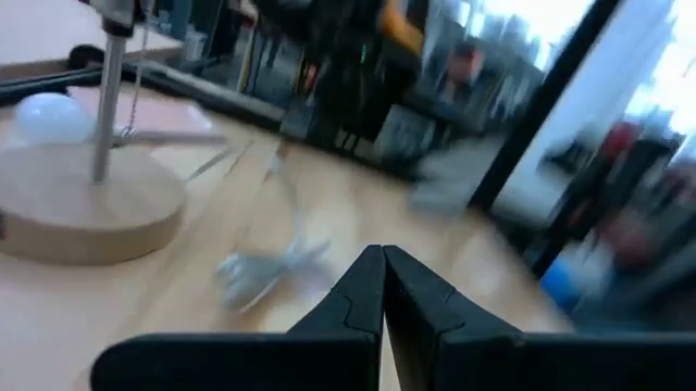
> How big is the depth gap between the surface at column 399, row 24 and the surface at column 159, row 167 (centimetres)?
58 centimetres
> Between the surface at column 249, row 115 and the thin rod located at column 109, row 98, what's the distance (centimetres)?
39 centimetres
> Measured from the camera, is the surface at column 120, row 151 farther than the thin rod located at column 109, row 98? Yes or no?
yes
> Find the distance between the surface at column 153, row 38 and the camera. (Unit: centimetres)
92 centimetres
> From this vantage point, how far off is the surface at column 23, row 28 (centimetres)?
59 centimetres
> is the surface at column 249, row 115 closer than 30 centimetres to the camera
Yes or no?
no
